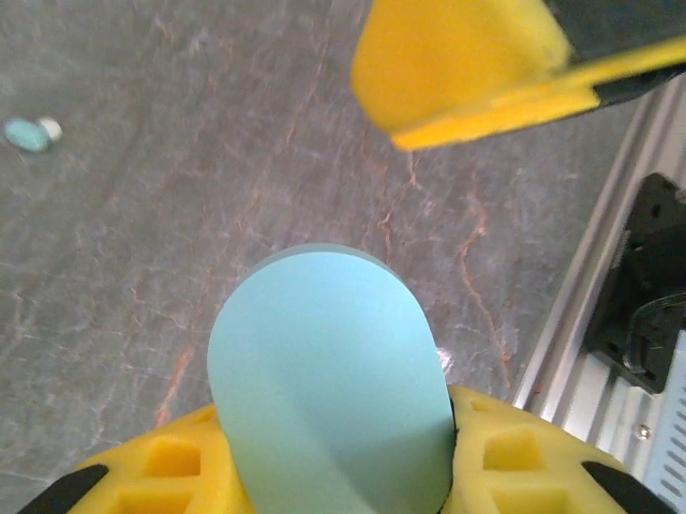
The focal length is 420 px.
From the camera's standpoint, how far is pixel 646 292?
1.104 feet

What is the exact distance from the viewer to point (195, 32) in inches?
12.30

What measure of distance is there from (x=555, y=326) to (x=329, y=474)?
300mm

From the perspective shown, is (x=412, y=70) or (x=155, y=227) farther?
(x=155, y=227)

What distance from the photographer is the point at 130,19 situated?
30.1cm

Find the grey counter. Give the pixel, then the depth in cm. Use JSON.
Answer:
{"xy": [162, 214], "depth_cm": 26.5}

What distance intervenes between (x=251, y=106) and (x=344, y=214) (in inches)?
4.12

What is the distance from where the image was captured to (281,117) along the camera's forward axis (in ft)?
1.02

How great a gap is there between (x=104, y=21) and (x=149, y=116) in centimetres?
8.2

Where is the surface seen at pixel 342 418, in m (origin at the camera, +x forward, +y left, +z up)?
(0.071, -0.001, -0.027)

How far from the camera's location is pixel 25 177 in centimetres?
25.0

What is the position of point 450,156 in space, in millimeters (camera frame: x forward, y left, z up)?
(341, -91, 82)

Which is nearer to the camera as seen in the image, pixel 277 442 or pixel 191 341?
pixel 277 442

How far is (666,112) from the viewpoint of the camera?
43.5 cm

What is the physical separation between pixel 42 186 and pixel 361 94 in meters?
0.25

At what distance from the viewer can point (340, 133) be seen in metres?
0.32

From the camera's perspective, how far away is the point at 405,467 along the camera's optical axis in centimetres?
7.3

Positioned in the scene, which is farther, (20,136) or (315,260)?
(20,136)
